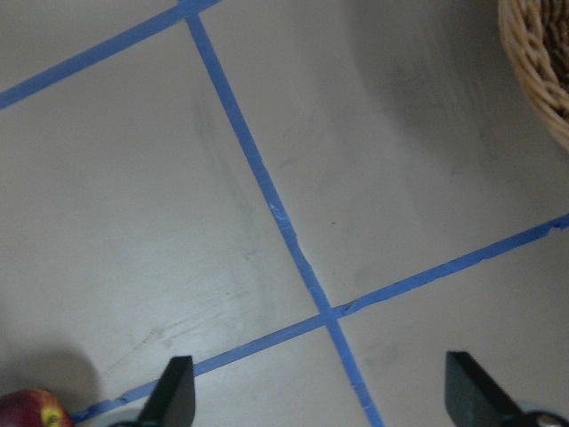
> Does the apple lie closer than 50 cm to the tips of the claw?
yep
